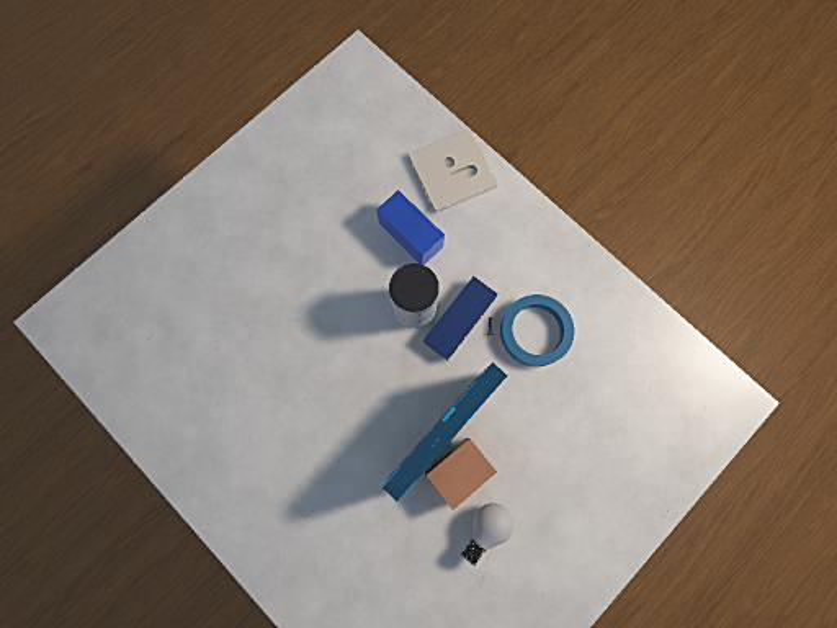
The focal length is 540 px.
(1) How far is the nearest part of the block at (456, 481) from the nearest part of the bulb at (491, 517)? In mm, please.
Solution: 25mm
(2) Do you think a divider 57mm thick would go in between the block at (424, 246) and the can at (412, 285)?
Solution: No
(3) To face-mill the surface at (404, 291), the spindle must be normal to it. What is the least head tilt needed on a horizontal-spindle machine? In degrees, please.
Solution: 89°
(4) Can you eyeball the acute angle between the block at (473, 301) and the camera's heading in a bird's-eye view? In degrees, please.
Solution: 37°
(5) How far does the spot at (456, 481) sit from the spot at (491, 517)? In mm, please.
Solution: 65mm
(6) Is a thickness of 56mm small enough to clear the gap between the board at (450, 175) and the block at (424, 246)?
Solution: No
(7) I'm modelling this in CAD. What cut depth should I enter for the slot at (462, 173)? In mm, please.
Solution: 11mm
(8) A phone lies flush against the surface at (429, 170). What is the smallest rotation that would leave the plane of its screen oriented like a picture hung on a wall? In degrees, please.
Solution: 89°
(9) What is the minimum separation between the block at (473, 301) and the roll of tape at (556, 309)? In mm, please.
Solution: 25mm
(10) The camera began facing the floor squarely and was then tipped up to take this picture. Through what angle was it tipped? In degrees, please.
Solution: 12°
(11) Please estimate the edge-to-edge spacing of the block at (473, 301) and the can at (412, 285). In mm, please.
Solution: 11mm
